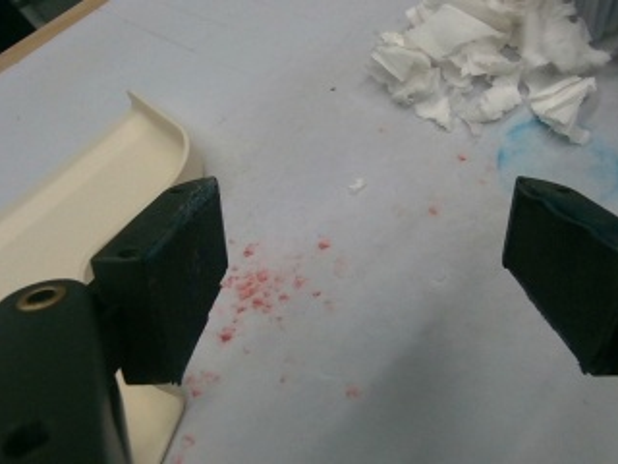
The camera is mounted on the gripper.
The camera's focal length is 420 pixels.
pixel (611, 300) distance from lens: 0.069 m
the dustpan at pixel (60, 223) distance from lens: 0.223 m
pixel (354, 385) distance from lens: 0.135 m
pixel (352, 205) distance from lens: 0.176 m
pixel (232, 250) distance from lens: 0.181 m
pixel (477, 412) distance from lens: 0.120 m
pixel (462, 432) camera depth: 0.118 m
